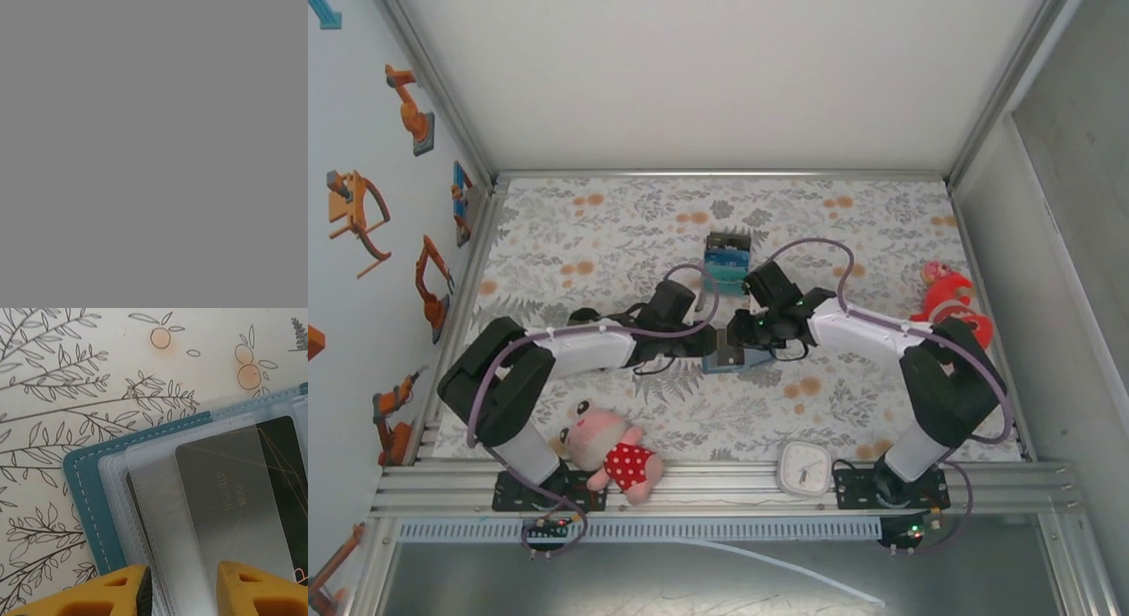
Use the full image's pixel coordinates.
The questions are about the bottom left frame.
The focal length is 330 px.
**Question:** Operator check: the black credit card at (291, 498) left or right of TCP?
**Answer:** To reach the black credit card at (291, 498), the hand has to go right.

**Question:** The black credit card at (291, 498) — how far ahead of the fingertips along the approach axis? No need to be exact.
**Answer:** Ignoring sideways offset, the black credit card at (291, 498) is ahead of the fingertips along the gripper's pointing direction by 0.04 metres.

